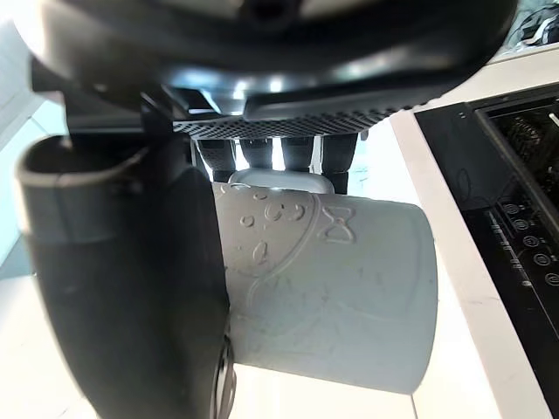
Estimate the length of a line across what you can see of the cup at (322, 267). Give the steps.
True size ≈ 5.5 cm
Endpoints: (304, 375), (335, 194)
Size in the image = √((335 - 304)² + (375 - 194)²) = 184 px
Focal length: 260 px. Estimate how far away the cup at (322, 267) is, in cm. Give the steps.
Distance = focal length · true size / size in the image = 260 · 5.5 / 184 = 7.8 cm
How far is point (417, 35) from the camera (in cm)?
4.2
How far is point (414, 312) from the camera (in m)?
0.07
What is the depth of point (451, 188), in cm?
38.4
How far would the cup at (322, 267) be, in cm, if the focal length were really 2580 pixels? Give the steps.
Distance = focal length · true size / size in the image = 2580 · 5.5 / 184 = 77.1 cm
